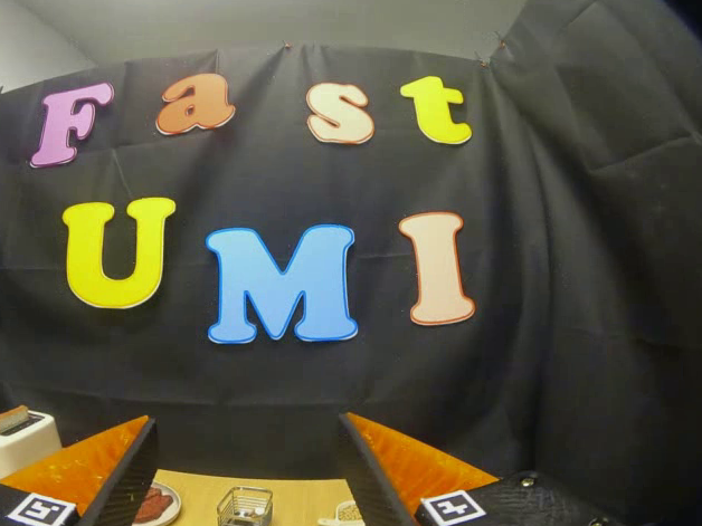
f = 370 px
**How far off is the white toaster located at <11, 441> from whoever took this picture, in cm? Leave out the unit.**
35.5

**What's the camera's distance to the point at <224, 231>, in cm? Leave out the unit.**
79.8

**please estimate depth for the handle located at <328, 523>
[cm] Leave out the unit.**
47.5

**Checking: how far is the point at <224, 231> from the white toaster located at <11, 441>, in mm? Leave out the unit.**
694

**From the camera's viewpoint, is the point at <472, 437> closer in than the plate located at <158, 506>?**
no

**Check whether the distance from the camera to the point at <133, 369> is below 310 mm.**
no

